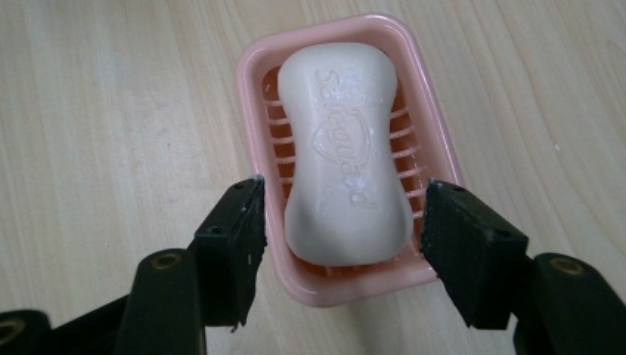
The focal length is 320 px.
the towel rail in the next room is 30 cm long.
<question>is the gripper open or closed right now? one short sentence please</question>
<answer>the gripper is open.</answer>
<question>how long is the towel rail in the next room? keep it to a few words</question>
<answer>30 cm</answer>
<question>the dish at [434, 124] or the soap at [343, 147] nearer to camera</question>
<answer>The soap.</answer>
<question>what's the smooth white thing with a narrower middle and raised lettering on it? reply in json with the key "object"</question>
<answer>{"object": "bar of soap"}</answer>
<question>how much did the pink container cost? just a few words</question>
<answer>can't tell from the photo</answer>
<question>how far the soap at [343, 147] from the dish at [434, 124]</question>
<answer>4.8 centimetres.</answer>
